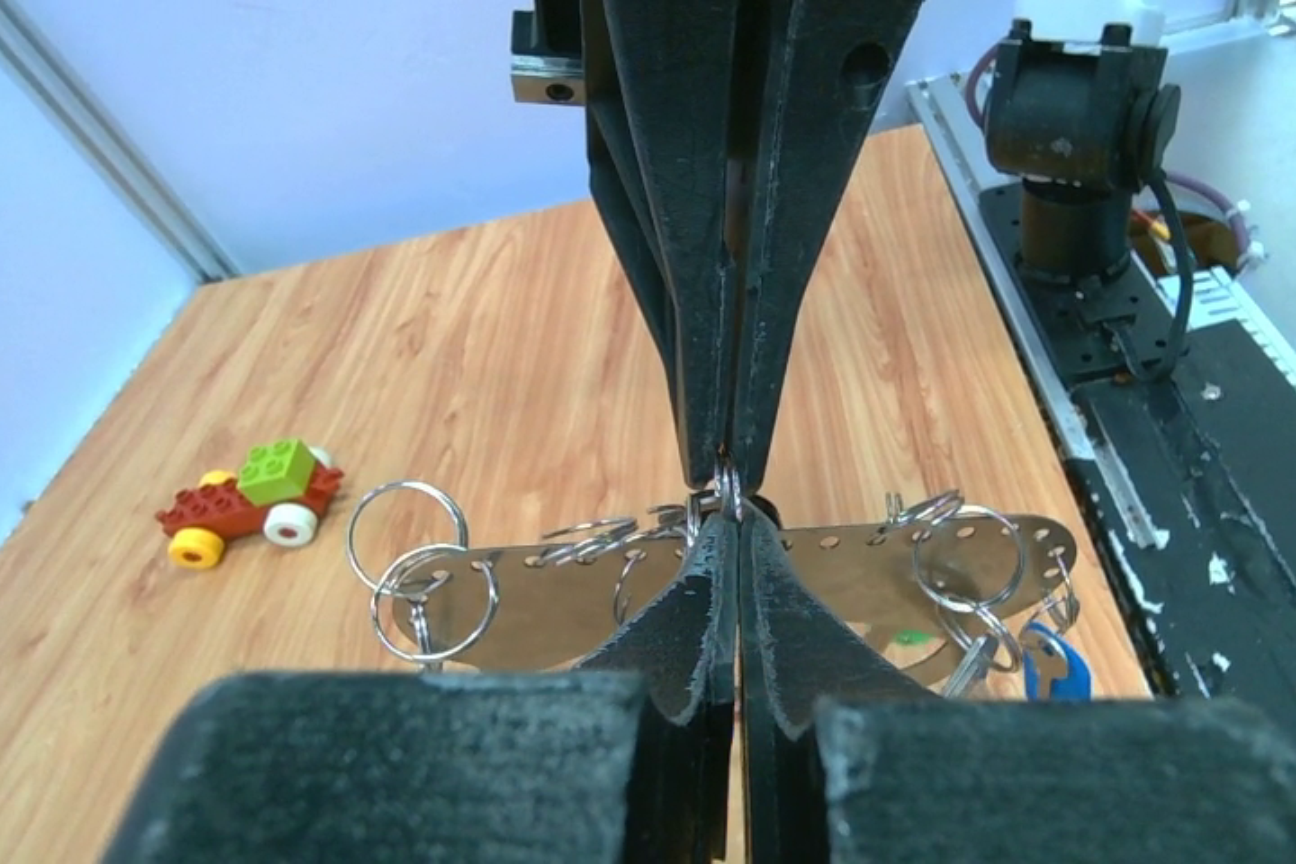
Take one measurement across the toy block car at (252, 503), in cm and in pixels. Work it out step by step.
Actual size ≈ 11.3 cm
Opposite edges: (162, 528), (341, 480)
Size in the image = √((341 − 162)² + (528 − 480)²) = 185 px
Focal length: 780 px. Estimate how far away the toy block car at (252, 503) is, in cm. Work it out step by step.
Distance = focal length × actual size ÷ size in the image = 780 × 11.3 ÷ 185 = 47.6 cm
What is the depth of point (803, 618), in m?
0.095
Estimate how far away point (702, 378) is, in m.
0.142
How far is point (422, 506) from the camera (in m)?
0.480
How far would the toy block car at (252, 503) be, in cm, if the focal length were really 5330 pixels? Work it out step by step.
Distance = focal length × actual size ÷ size in the image = 5330 × 11.3 ÷ 185 = 325.6 cm
